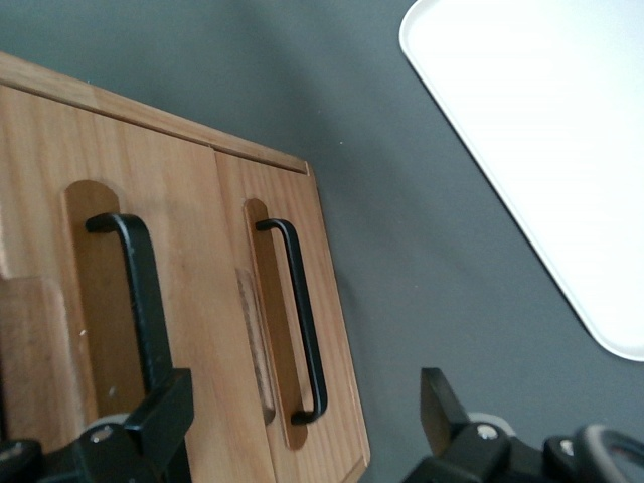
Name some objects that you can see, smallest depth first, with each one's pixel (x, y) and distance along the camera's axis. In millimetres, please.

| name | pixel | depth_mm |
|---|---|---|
| wooden cabinet | [71, 151] | 193 |
| white tray | [546, 97] | 345 |

